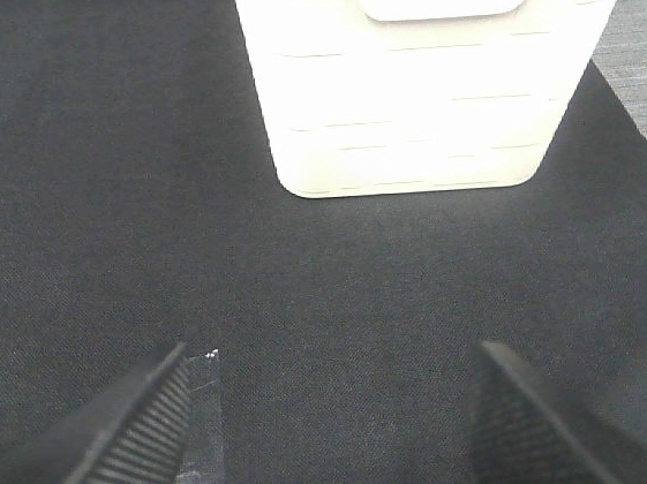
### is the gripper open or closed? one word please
open

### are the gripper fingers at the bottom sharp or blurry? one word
blurry

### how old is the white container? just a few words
can't tell from a photo

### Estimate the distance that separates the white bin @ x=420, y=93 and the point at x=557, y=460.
approximately 313 mm

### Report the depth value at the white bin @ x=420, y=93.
approximately 372 mm

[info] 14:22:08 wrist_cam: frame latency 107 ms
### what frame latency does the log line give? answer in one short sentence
the frame latency is 107 ms.

